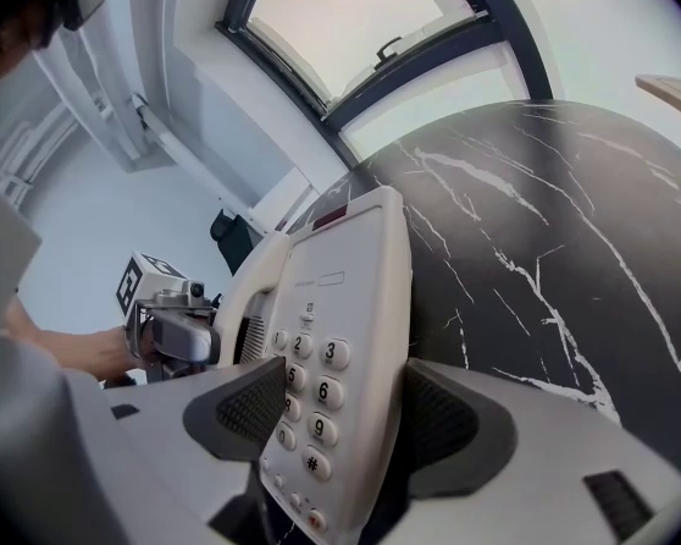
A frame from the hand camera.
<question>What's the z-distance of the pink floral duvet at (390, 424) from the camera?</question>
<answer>No pink floral duvet visible</answer>
<question>I want the one farther from the camera, point (264, 277) or the number keys at (330, 392).</question>
<answer>Point (264, 277)</answer>
